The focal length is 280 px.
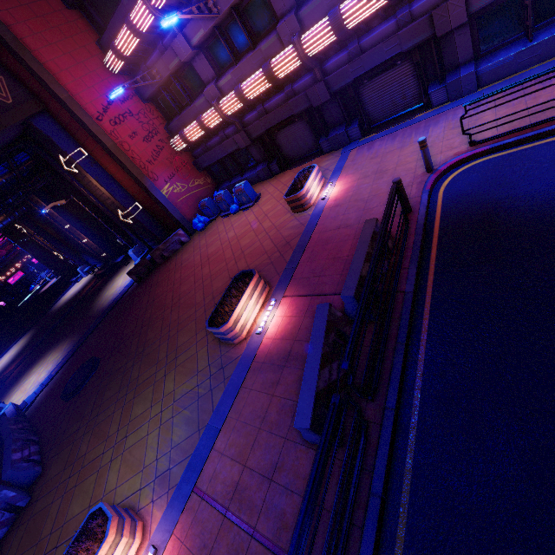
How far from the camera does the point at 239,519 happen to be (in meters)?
4.83

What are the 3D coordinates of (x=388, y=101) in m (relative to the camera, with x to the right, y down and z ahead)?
(4.79, -7.65, 12.03)

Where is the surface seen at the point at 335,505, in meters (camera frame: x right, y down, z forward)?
(0.78, 3.08, 3.75)

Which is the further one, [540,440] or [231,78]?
[231,78]

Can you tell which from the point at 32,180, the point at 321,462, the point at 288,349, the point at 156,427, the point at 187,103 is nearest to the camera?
the point at 321,462

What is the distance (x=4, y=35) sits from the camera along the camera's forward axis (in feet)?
38.3

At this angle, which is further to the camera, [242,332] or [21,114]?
[21,114]

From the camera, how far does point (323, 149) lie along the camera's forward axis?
46.7 feet

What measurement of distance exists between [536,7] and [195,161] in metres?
16.6

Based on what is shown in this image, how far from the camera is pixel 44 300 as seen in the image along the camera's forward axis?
33938 millimetres

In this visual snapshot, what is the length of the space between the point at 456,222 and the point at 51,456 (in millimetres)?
14503

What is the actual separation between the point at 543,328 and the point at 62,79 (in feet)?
65.0

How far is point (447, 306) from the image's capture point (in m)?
5.53

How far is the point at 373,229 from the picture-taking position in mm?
6691

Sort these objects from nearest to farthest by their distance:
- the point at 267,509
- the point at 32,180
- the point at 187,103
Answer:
the point at 267,509
the point at 187,103
the point at 32,180

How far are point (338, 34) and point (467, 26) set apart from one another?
4280mm

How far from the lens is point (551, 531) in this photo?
312 cm

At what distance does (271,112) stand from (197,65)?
174 inches

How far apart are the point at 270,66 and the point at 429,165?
8.14m

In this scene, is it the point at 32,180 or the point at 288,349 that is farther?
the point at 32,180

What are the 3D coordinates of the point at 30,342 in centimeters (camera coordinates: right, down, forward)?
(-2039, 534, 2294)

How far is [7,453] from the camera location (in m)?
9.47

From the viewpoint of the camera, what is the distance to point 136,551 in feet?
17.9
